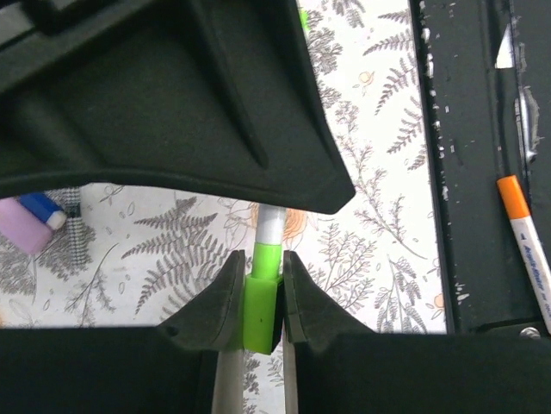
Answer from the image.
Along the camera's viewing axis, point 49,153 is 0.070 m out.
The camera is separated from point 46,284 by 0.273 m.
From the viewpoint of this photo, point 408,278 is 0.276 m away.
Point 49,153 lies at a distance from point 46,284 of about 0.250 m.
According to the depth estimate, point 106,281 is 0.273 m from the camera.
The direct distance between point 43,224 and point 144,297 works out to 0.087 m.
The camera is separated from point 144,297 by 0.274 m.
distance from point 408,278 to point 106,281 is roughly 0.226 m
